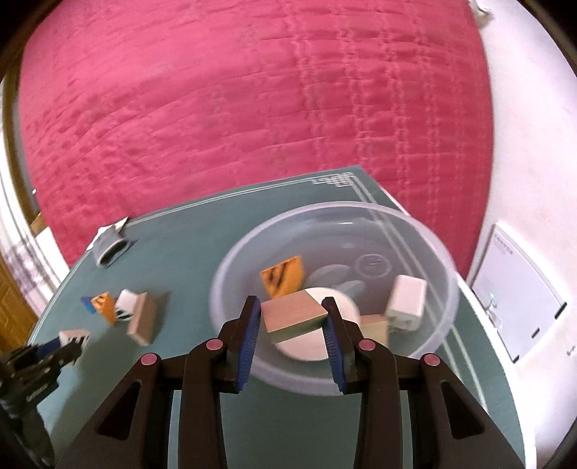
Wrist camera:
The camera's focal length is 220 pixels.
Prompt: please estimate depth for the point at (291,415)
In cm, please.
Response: The camera is 12.2 centimeters from the point at (291,415).

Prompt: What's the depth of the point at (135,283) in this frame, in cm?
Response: Maybe 27.9 centimeters.

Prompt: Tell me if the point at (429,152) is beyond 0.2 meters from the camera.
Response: yes

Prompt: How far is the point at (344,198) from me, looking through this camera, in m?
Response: 0.354 meters or so.

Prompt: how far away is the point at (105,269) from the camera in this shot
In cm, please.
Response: The depth is 33.5 centimeters.

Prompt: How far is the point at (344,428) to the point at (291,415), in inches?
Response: About 1.5 inches, straight-line.

